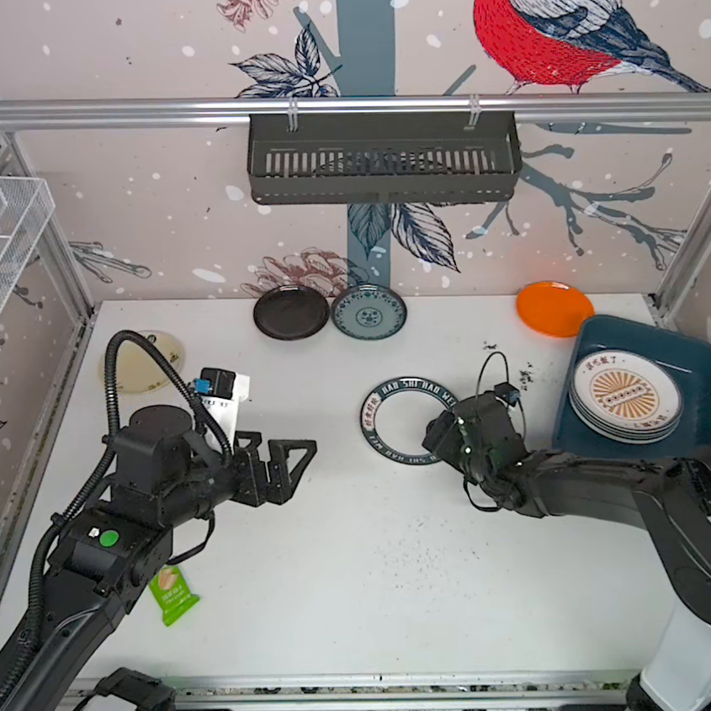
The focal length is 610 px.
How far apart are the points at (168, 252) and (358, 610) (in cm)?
72.9
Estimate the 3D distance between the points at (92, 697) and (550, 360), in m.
0.886
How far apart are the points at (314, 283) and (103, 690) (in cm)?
79.9
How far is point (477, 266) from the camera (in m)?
1.220
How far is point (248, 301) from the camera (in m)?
1.245
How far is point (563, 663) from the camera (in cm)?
81.5
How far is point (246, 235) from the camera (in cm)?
115.3
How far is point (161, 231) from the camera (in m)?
1.141
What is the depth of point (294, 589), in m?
0.872
